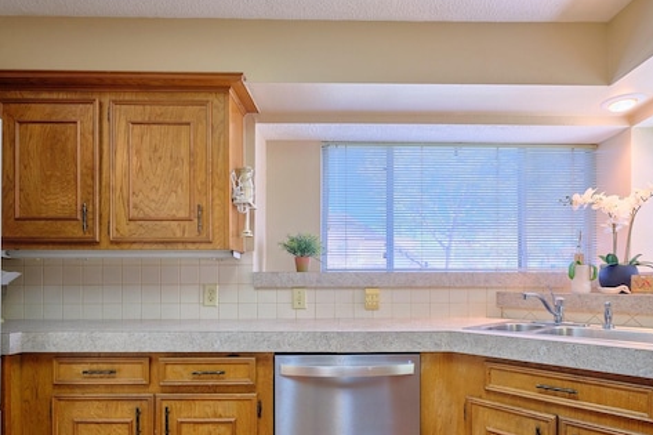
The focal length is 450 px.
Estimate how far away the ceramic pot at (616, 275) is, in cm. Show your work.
Edges: (598, 273), (638, 273)
True size: about 19.8 cm
Size in the image = 638 - 598 = 40 px
Distance from the camera = focal length * true size / size in the image = 450 * 19.8 / 40 = 222.8 cm
